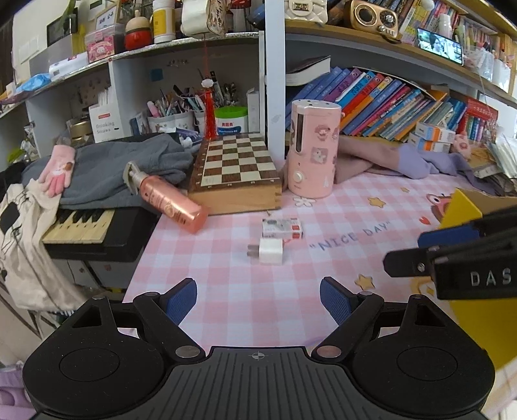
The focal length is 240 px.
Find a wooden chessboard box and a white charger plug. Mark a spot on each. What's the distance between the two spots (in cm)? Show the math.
Wooden chessboard box: pixel (235, 174), depth ≈ 39.1 cm
White charger plug: pixel (269, 251), depth ≈ 28.6 cm
Gap in the image plane ≈ 12.5 cm
Depth gap = 39.1 − 28.6 = 10.5 cm
Total distance = √(gap in the image plane² + depth gap²) = √(12.5² + 10.5²) = 16.3 cm
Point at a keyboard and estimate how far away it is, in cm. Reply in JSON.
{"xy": [80, 226], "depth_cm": 34.2}
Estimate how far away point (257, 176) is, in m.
0.383
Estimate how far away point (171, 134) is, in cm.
54.6
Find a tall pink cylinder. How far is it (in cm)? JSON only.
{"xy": [311, 149], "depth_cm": 36.3}
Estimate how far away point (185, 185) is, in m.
0.413
